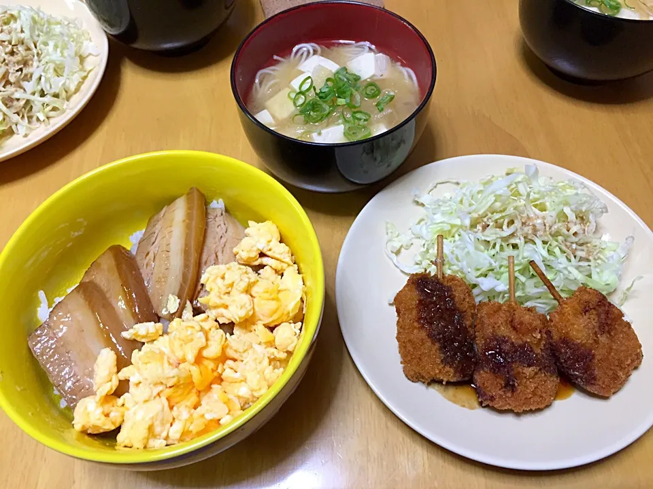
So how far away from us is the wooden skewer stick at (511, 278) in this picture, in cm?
Approx. 35.7 centimetres

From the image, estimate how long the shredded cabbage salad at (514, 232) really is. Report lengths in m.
Approx. 0.132 metres

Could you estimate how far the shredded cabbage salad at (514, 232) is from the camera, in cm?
Approx. 38.2 centimetres

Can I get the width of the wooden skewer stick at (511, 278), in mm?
Approx. 3 millimetres

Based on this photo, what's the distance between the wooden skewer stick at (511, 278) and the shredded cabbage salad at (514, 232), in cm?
Approx. 3.5 centimetres

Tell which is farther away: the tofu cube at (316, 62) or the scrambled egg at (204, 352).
The tofu cube

